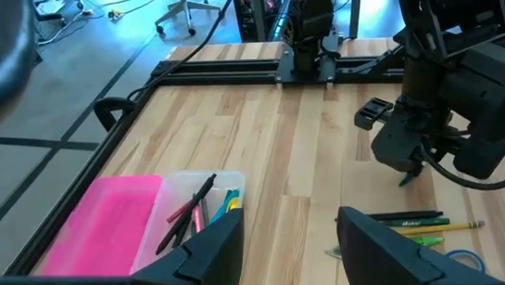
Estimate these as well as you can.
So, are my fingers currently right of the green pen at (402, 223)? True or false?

False

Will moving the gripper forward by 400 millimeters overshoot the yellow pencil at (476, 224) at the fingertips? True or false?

True

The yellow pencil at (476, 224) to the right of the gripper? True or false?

True

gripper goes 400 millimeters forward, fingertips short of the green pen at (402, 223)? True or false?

False

